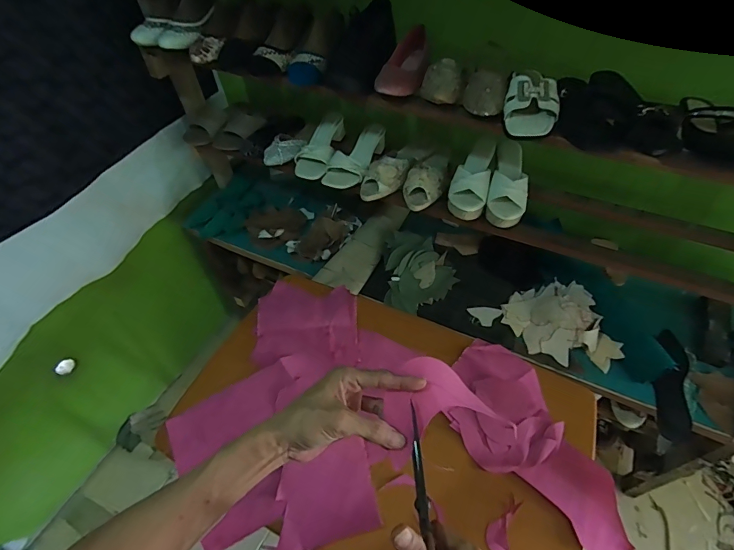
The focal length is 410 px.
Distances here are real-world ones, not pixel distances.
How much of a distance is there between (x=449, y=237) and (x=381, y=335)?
0.463 metres

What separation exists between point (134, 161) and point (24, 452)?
0.882 m

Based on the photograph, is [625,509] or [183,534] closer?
[183,534]

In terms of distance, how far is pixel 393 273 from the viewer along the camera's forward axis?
106.4 centimetres

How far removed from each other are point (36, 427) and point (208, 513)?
1.148 meters

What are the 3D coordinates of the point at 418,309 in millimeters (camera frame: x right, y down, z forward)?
(129, 88, 1029)

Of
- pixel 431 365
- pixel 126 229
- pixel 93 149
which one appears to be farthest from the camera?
pixel 126 229

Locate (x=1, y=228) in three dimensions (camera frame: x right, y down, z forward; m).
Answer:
(-0.805, -0.104, 0.894)

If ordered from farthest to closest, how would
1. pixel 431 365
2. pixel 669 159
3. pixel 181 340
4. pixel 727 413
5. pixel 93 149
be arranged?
1. pixel 181 340
2. pixel 93 149
3. pixel 727 413
4. pixel 669 159
5. pixel 431 365

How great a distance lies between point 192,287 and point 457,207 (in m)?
1.032

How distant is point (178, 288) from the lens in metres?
1.414

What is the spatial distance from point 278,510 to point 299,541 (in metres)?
0.058

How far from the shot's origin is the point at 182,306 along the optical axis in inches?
57.96

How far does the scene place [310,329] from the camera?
34.96 inches

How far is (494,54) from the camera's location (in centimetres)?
83.3

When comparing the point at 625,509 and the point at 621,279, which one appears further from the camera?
the point at 625,509

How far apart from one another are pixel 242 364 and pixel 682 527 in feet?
4.528

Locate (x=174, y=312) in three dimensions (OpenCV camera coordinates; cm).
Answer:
(-69.1, 13.5, 145.8)

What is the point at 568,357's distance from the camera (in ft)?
3.087

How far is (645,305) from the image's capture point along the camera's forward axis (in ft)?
3.442

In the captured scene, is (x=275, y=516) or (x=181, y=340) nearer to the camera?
(x=275, y=516)

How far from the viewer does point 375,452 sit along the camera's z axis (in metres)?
0.727

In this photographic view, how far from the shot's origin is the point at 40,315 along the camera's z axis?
104.2cm
